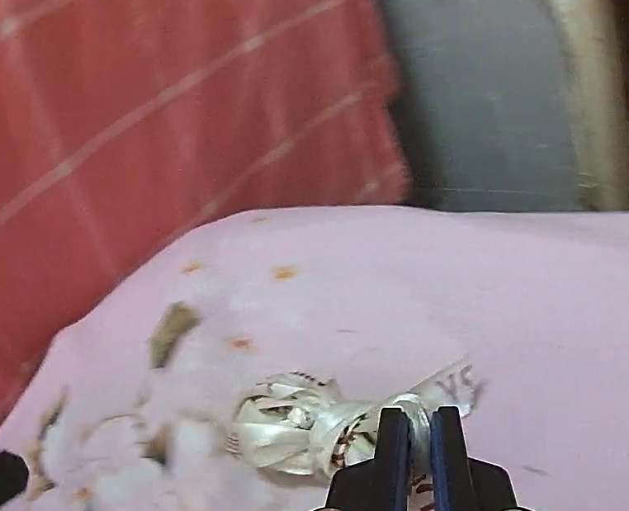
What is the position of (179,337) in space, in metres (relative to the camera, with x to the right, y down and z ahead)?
(-0.070, 0.040, 0.253)

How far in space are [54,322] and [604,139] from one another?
630mm

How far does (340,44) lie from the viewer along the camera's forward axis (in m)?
0.514

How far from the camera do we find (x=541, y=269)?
20.0cm

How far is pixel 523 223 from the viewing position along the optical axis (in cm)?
23.6

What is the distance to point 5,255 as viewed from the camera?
30.0 cm

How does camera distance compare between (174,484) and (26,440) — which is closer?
(174,484)

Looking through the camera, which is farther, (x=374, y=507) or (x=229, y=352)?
(x=229, y=352)

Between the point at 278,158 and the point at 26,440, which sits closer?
the point at 26,440

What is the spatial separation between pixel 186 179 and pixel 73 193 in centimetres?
10.1

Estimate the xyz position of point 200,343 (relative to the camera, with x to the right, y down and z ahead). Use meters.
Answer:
(-0.059, 0.044, 0.252)

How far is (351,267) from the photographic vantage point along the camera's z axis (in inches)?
10.20

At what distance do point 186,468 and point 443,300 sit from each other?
12.9 cm

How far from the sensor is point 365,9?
0.535 m

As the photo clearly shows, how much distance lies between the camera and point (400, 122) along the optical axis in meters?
0.694

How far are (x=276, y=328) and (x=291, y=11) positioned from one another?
34.1 centimetres

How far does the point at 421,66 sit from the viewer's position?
62.3 centimetres
